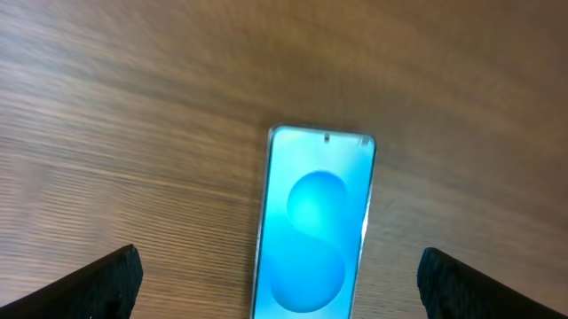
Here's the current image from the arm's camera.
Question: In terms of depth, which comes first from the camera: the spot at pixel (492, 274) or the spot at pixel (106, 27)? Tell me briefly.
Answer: the spot at pixel (106, 27)

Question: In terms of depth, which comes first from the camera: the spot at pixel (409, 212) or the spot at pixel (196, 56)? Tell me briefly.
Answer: the spot at pixel (196, 56)

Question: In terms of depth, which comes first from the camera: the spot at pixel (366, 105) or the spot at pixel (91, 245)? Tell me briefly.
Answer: the spot at pixel (91, 245)

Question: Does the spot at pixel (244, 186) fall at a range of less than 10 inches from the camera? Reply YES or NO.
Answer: YES

